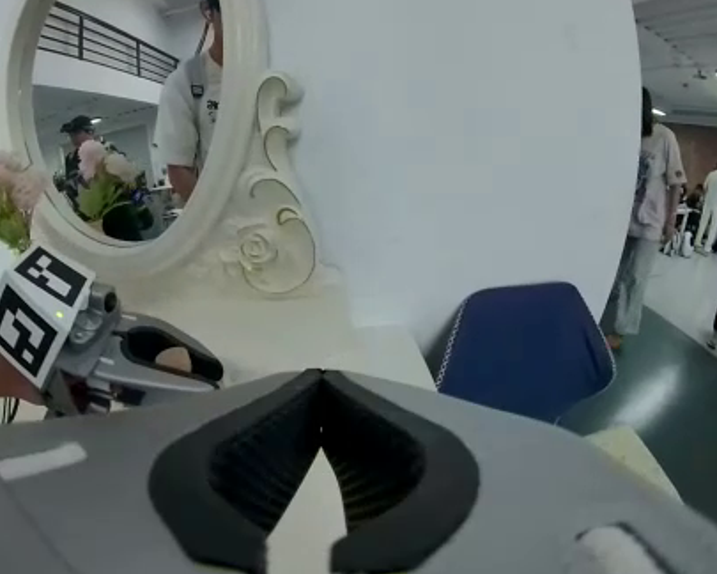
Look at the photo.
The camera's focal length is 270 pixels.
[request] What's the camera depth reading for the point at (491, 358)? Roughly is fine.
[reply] Depth: 48 centimetres.
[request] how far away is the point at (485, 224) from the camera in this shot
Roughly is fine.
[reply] Depth: 43 centimetres.
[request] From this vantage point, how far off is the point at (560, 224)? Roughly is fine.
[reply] 45 centimetres.
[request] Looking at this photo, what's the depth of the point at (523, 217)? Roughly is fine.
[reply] It's 43 centimetres away.
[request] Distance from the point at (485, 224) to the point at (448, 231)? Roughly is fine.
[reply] Somewhere around 7 centimetres.
